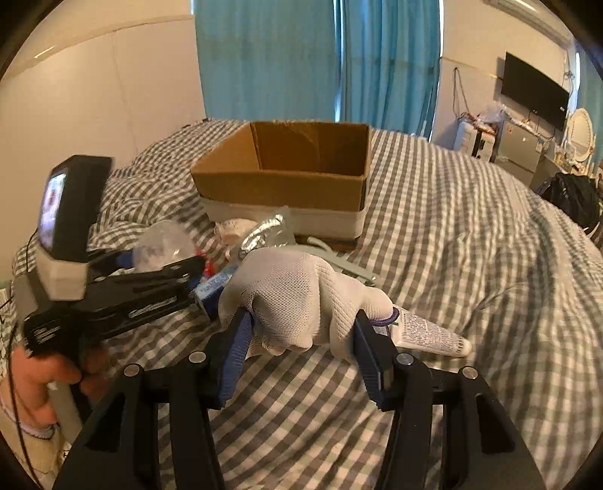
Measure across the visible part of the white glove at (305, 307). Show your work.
Actual size ≈ 4.9 cm
Edge pixels: (304, 350), (308, 254)
Apparent size = sqrt((308 - 304)^2 + (350 - 254)^2) = 96 px
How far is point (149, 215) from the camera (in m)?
0.35
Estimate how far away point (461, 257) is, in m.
0.24
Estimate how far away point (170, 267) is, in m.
0.16
